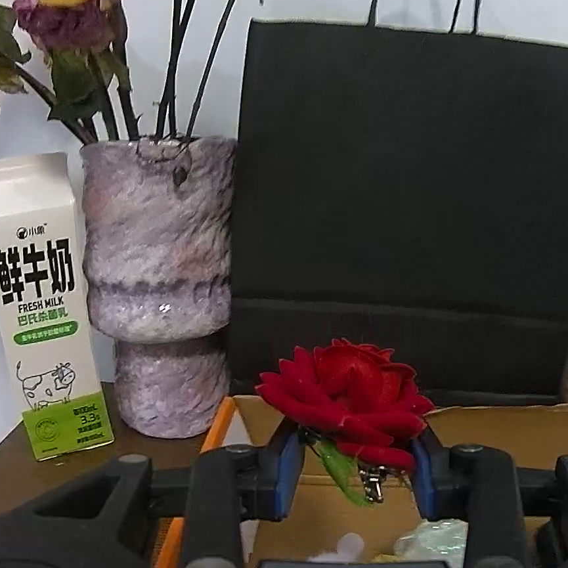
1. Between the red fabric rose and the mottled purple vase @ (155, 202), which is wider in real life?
mottled purple vase
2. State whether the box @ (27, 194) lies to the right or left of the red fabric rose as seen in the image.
left
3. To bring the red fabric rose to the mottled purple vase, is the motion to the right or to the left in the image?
left
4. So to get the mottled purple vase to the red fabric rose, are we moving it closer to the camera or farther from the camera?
closer
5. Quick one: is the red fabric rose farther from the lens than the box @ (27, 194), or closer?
closer
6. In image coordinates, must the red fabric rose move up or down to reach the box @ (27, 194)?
up
